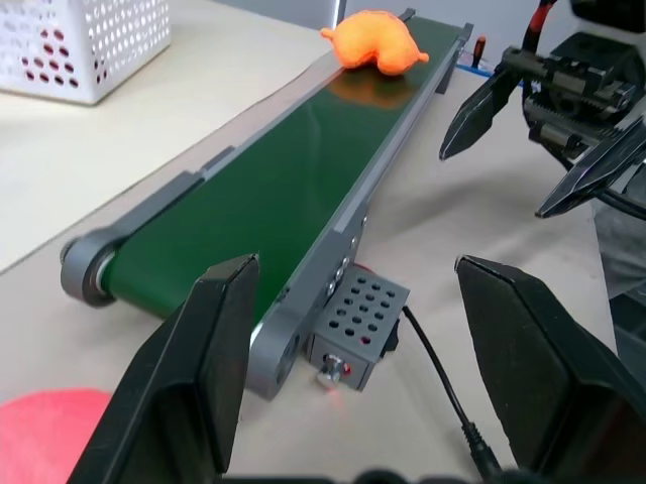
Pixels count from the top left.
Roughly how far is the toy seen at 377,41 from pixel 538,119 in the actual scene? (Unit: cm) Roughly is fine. 23 cm or so.
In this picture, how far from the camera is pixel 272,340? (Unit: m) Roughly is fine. Depth: 0.17 m.
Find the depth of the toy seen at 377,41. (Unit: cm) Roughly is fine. Its depth is about 41 cm.
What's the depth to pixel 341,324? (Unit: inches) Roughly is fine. The camera is 9 in from pixel 341,324.
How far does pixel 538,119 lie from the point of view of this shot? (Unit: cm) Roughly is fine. Around 24 cm.
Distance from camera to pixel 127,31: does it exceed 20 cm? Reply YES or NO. YES
